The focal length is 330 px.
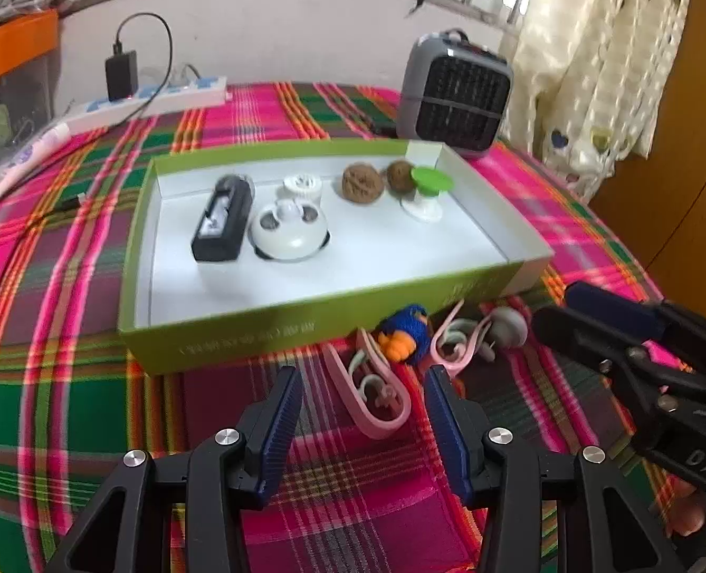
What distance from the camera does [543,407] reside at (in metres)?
0.148

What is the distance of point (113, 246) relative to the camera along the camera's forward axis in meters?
0.171

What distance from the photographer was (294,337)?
0.460 ft

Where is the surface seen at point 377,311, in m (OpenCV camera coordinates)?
(0.011, 0.012, 0.148)

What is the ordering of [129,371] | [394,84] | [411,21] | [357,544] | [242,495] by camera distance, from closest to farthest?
[242,495]
[357,544]
[129,371]
[411,21]
[394,84]

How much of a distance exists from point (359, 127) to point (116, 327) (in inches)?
12.69

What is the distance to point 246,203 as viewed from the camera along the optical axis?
0.193 metres

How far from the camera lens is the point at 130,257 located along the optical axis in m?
0.127

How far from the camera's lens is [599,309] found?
13.2 centimetres

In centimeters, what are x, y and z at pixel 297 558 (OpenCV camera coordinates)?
(-2.2, 10.2, 8.9)

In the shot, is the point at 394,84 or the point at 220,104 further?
the point at 394,84

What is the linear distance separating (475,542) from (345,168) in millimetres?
260

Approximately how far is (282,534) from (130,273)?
5.07 inches

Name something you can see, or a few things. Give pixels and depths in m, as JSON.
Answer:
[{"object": "white round gadget", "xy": [289, 236], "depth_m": 0.178}, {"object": "shallow green box", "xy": [310, 315], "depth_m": 0.132}, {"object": "green-topped knob", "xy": [429, 191], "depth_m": 0.223}]

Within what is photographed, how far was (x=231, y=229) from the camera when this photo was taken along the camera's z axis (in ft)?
0.549

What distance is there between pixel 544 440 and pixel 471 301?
0.090 metres

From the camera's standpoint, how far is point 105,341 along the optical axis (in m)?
0.130

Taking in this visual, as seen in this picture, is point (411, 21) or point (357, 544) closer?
point (357, 544)
